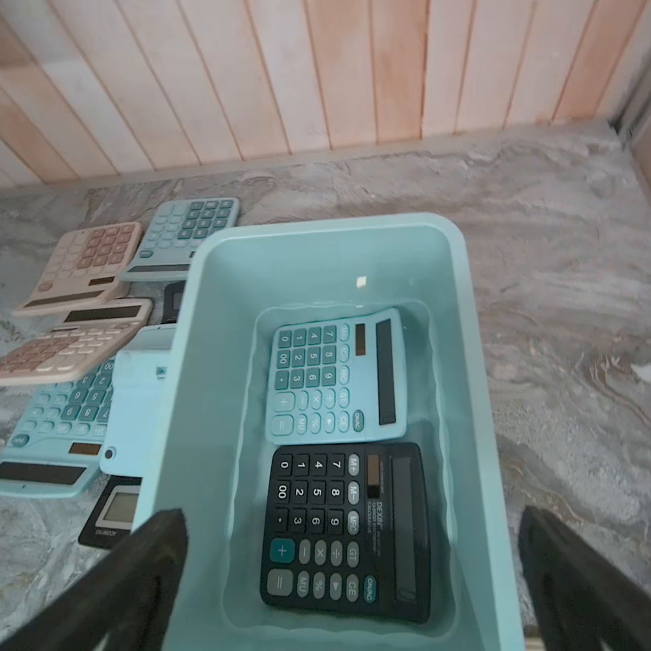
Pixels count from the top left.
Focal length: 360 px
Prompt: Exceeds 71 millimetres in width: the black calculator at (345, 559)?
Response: Yes

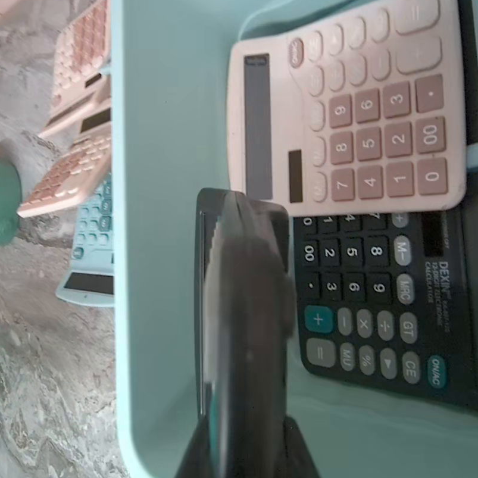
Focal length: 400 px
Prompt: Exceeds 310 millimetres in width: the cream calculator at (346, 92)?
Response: No

